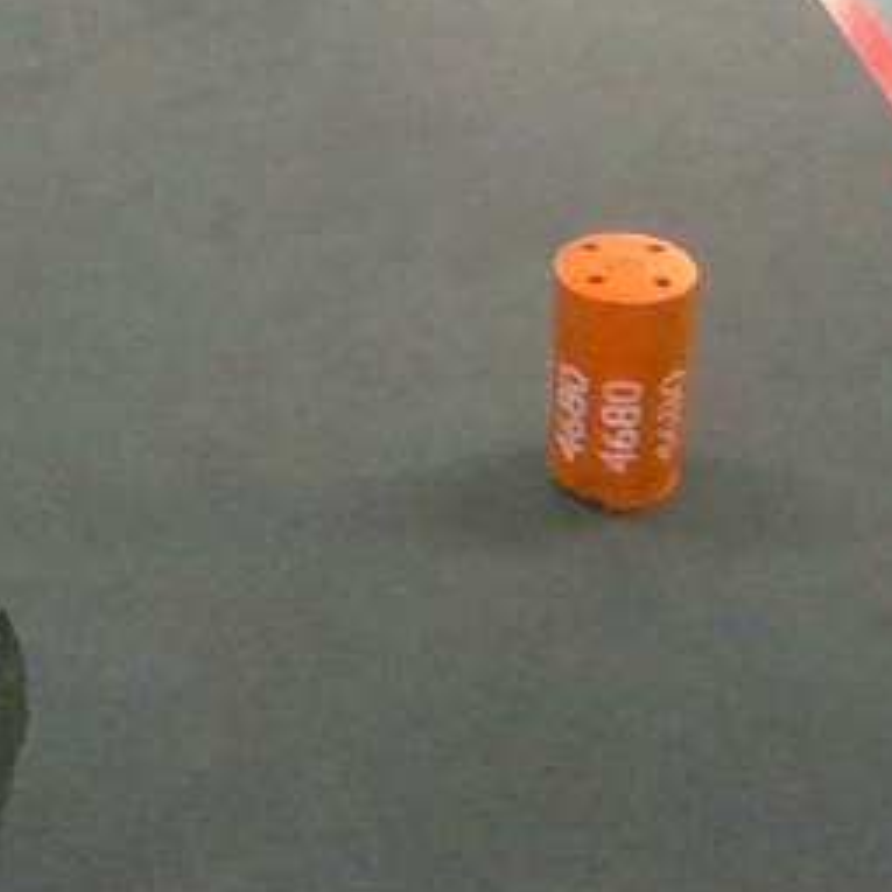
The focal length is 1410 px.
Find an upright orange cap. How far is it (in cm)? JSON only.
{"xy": [627, 372], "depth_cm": 43.8}
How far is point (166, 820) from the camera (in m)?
0.354
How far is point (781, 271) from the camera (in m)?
0.625
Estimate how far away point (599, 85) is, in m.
0.826
